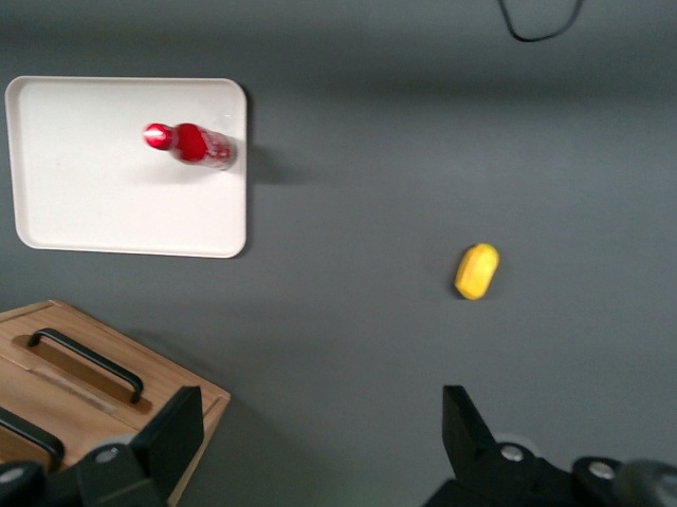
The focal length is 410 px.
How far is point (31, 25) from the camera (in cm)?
61.0
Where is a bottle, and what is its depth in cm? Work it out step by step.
Location: (194, 145)
Edge pixels: (183, 161), (196, 125)
Size in the image = sqrt((196 - 183)^2 + (161 - 125)^2) = 38 px
True size: about 4.8 cm
Distance = focal length * true size / size in the image = 410 * 4.8 / 38 = 51.8 cm
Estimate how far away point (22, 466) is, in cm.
9.3
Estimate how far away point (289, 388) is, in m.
0.663
